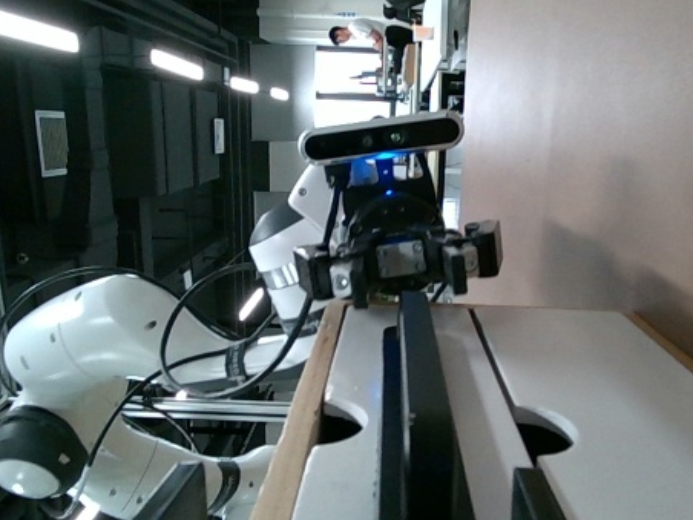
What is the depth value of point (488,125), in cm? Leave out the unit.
102.0
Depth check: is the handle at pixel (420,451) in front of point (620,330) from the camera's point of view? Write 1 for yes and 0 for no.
1
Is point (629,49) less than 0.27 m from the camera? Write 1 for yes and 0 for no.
0
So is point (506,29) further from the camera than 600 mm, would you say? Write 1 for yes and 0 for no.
1
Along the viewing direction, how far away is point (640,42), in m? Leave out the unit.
0.385
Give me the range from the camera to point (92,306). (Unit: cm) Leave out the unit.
60.1
